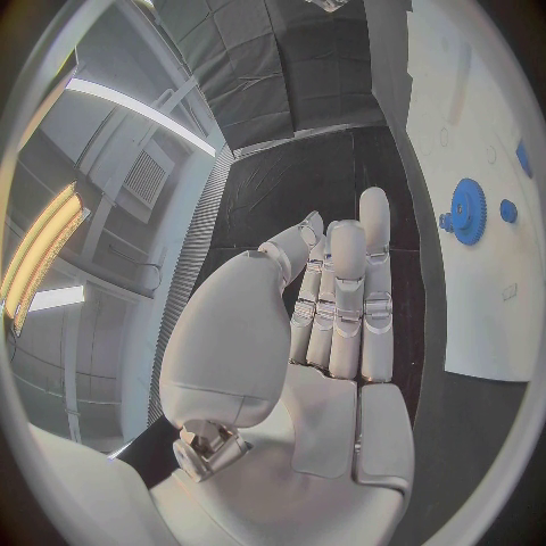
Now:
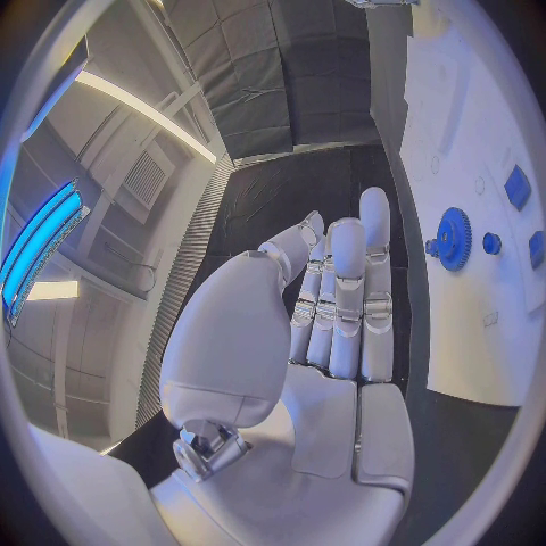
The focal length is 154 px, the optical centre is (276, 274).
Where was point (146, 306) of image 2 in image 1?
[153, 304]
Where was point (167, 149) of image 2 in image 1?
[166, 147]
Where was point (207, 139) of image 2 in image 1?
[205, 132]
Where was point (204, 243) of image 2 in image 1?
[207, 237]
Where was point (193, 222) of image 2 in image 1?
[196, 217]
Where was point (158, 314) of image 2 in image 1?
[165, 311]
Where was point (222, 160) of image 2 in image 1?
[222, 152]
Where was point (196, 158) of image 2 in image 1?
[195, 153]
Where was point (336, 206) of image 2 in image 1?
[340, 190]
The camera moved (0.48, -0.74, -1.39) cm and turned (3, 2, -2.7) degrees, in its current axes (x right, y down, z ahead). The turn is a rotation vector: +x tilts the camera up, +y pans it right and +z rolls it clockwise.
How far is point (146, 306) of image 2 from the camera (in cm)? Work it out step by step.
In image 1: (153, 304)
Lens distortion: too large to triangulate
Depth: about 130.0 cm
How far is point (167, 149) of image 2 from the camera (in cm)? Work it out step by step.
In image 1: (166, 147)
Lens distortion: too large to triangulate
Depth: about 163.5 cm
